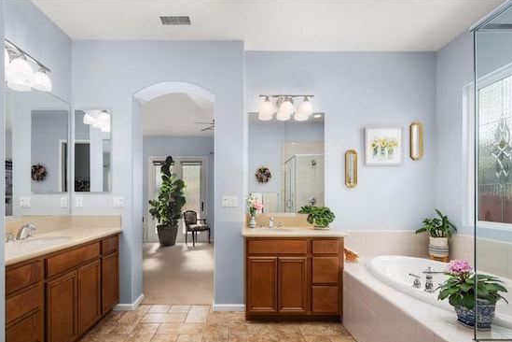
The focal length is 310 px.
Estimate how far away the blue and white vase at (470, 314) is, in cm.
147.4
